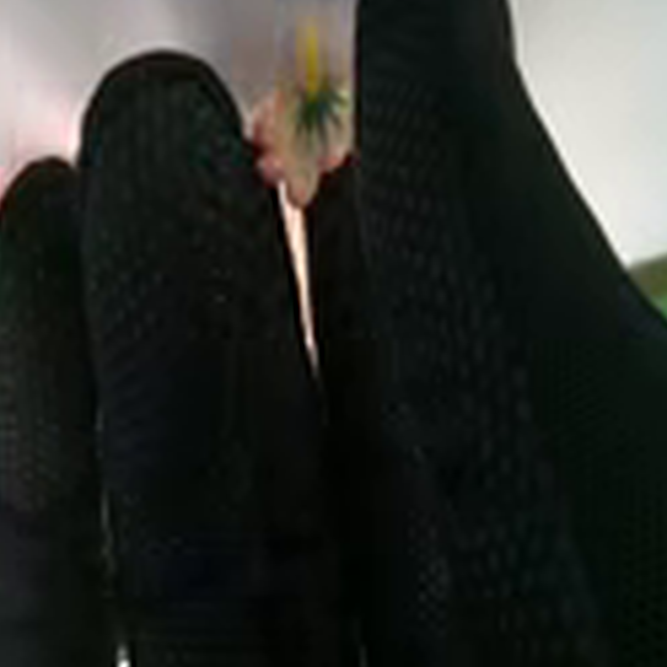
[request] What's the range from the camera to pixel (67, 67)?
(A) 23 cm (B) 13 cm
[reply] (B)
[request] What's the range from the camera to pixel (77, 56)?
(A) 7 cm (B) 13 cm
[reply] (B)
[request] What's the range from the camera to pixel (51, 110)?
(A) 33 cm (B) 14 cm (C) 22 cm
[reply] (B)
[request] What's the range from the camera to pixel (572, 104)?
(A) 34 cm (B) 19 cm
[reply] (B)
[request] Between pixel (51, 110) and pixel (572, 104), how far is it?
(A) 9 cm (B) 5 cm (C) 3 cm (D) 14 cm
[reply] (D)
